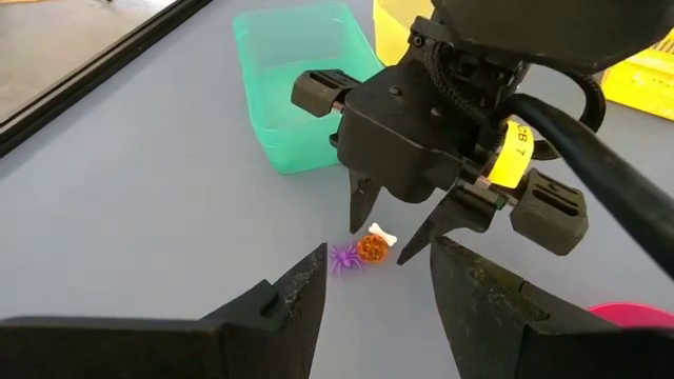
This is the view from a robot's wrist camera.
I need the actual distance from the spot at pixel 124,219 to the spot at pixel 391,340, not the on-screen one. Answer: 24.6 cm.
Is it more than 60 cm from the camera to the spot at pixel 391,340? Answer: No.
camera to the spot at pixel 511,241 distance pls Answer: 29.3 cm.
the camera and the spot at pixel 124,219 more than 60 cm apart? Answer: No.
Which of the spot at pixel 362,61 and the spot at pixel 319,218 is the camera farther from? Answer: The spot at pixel 362,61.
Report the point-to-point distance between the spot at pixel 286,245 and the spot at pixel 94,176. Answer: 20.2 cm.
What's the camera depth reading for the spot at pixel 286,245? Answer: 28.6 cm.
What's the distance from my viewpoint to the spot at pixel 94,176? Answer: 32.2 cm.
